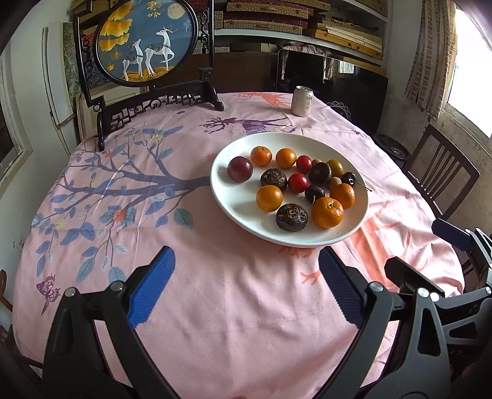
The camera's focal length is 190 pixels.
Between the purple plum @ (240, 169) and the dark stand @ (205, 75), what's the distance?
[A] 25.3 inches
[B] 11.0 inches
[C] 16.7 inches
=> C
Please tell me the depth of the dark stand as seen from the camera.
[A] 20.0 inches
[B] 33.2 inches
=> A
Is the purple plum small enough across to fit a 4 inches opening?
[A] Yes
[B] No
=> A
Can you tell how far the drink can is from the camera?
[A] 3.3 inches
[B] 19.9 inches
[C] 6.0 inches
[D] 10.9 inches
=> B
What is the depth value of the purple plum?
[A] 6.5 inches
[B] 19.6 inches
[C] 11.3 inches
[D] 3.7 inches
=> C
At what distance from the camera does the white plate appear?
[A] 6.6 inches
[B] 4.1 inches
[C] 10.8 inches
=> C
